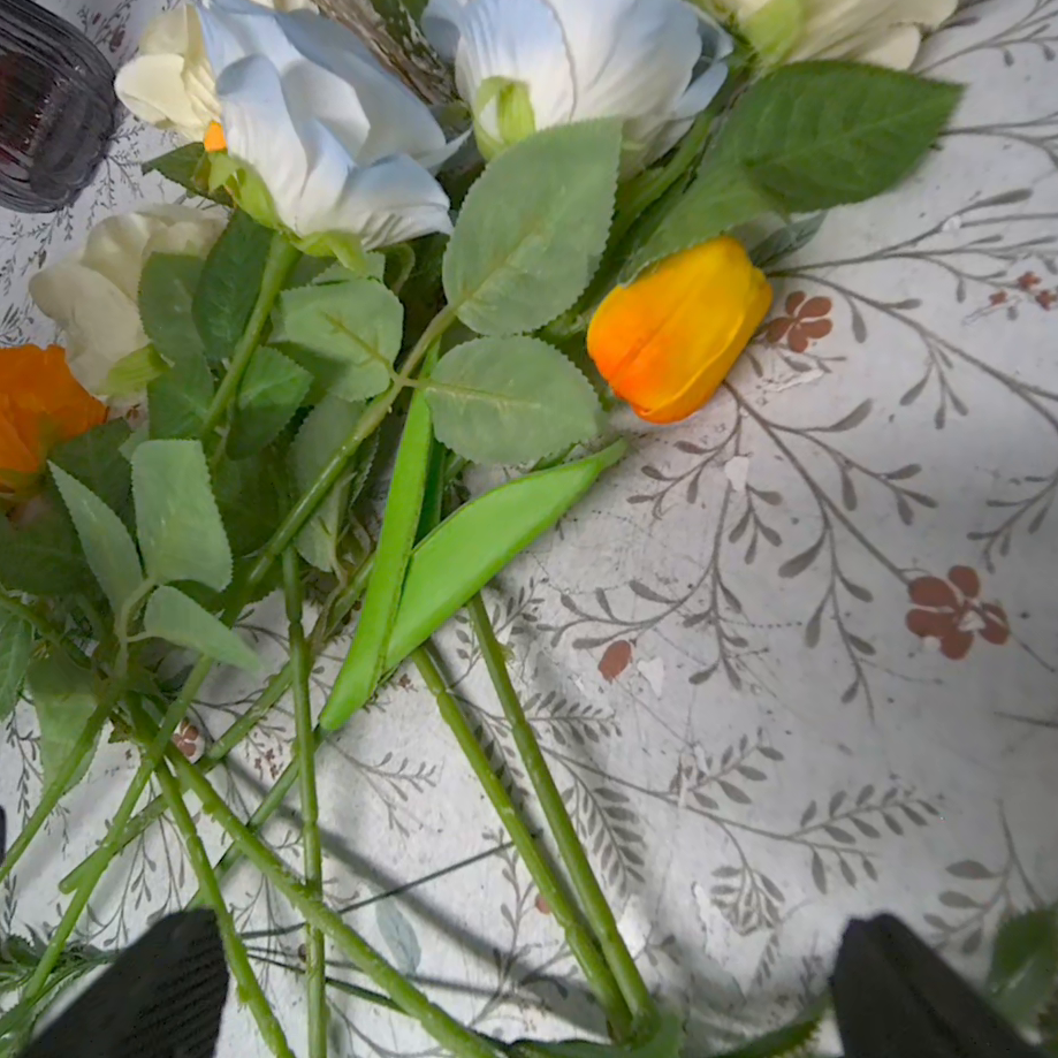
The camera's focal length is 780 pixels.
estimated width of the orange bud near (x=672, y=327) (cm) = 3
longest side of the orange bud near (x=672, y=327) (cm) = 4
